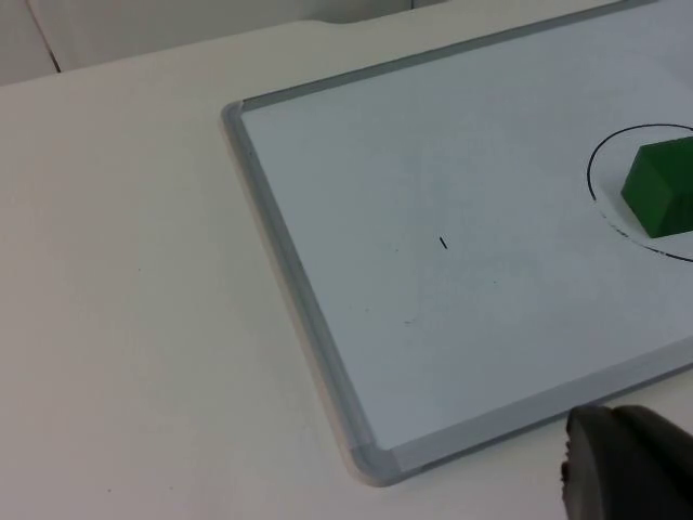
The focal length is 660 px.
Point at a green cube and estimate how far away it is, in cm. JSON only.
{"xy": [657, 189], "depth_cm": 48.3}
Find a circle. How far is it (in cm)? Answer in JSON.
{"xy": [612, 157], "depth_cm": 56.2}
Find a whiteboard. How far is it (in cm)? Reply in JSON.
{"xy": [482, 289], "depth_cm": 48.1}
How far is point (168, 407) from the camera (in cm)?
43.5
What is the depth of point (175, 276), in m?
0.506
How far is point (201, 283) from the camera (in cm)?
50.1
